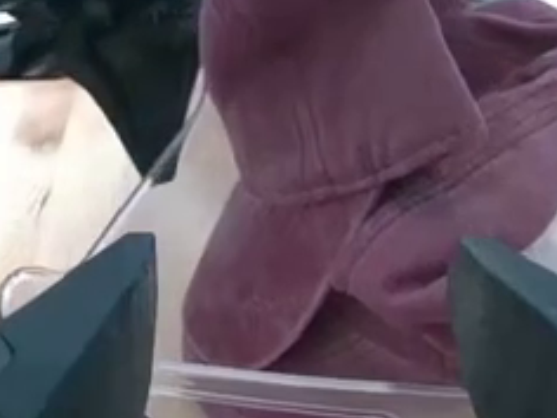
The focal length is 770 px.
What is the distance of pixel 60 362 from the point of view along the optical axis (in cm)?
6.8

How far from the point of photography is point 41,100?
654 mm

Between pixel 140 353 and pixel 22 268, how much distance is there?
1.200ft

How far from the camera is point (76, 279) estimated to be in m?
0.09

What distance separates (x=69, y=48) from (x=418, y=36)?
0.20 metres

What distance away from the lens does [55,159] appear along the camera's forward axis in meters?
0.55

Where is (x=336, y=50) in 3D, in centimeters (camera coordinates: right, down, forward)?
(1.6, -4.6, 22.1)

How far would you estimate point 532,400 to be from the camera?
8.7 cm

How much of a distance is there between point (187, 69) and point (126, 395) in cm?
28.6

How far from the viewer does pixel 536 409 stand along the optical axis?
86 millimetres

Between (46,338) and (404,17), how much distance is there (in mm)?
163

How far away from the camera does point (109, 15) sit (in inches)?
13.40

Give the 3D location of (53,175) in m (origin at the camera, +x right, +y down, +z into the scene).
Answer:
(-0.159, -0.023, 0.529)

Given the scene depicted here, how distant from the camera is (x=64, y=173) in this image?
530 mm

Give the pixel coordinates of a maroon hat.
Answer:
[376, 133]
